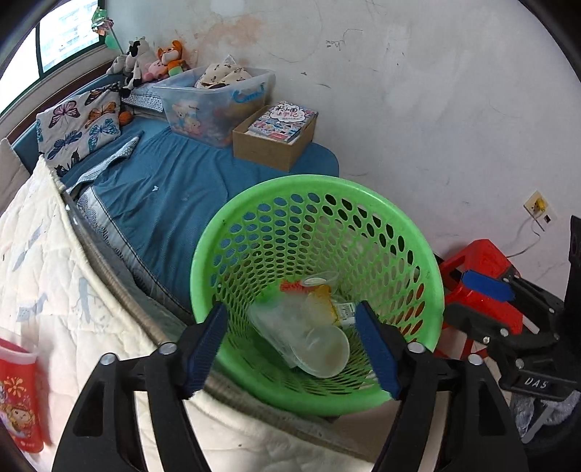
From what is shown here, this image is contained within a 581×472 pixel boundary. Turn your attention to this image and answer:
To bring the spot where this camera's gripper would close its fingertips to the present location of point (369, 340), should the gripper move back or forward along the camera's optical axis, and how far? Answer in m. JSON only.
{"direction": "back", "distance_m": 0.040}

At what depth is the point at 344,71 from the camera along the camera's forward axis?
1.812 ft

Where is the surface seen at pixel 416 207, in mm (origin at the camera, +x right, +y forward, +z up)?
(499, 771, 158)

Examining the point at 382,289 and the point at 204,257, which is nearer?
the point at 204,257

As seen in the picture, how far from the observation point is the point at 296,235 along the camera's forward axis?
35.2 centimetres

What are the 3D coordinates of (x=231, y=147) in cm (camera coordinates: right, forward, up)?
(-21.2, 74.1, 36.3)

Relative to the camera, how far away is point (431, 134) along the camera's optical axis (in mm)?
548

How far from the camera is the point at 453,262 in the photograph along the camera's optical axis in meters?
0.65

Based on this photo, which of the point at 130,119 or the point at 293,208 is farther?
the point at 130,119

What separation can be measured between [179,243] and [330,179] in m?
0.43

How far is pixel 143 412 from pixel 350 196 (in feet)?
1.05

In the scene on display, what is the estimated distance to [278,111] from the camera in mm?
733

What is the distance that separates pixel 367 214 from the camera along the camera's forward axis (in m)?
0.29

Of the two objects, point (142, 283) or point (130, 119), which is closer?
point (142, 283)

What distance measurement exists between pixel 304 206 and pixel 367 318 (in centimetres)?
22.5

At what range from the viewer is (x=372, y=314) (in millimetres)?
99

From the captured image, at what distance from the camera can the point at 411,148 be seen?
0.63 m

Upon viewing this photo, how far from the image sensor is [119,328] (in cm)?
12.6

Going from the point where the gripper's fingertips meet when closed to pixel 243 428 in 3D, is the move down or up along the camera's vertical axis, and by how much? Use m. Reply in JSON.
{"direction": "down", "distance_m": 0.080}

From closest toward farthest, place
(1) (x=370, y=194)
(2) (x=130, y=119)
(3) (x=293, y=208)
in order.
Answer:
(1) (x=370, y=194), (3) (x=293, y=208), (2) (x=130, y=119)

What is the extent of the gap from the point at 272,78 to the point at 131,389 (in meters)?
0.95

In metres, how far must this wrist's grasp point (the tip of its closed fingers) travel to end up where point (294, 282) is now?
0.31

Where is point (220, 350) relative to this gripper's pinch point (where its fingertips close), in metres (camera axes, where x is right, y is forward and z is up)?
(-0.055, 0.030, -0.048)

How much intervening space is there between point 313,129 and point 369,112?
234mm

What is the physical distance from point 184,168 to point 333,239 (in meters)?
0.59

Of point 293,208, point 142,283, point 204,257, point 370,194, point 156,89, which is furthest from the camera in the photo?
point 156,89

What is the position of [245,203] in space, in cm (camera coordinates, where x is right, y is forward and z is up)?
(-5.1, 25.2, 5.0)
